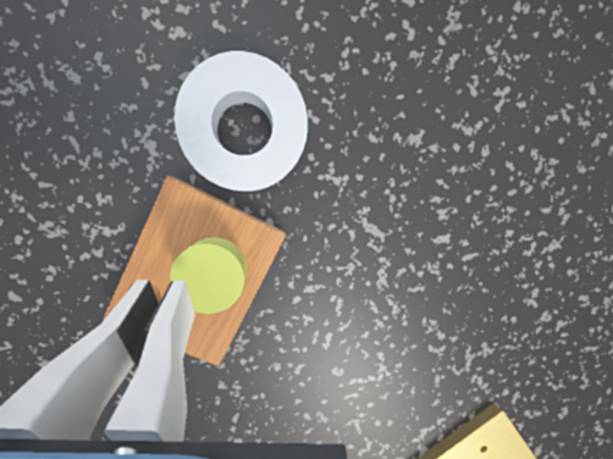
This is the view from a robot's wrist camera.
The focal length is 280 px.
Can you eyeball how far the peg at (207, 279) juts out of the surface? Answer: 2 cm
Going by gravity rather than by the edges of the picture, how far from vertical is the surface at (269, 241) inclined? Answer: 90°
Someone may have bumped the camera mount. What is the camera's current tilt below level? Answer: 79°
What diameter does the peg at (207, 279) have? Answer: 4 cm
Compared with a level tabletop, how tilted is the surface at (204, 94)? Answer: 0°
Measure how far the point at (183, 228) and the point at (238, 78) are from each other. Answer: 8 cm
